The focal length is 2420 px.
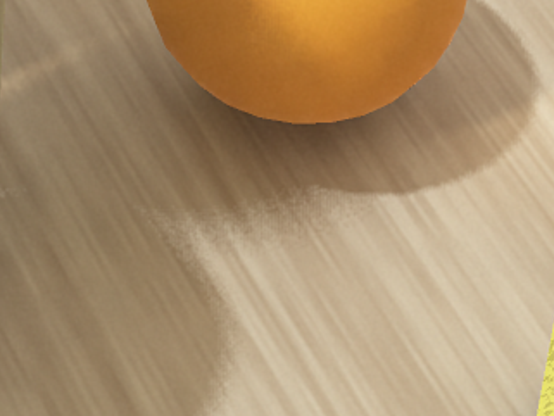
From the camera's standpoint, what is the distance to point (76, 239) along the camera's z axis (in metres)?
0.508

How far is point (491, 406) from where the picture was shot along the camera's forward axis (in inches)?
18.90

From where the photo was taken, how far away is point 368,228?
51.1 cm

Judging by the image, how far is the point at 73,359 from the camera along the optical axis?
0.486 meters
